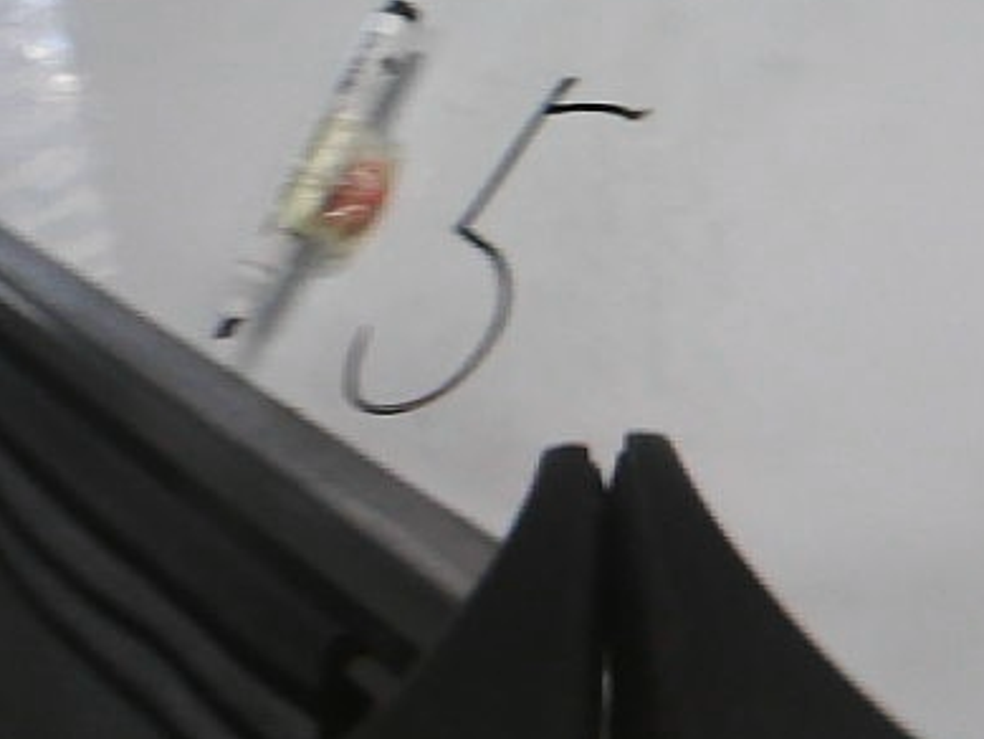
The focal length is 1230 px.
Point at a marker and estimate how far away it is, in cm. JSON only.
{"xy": [340, 180], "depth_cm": 42.5}
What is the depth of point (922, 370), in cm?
30.6
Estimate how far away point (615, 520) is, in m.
0.097
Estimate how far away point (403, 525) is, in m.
0.356
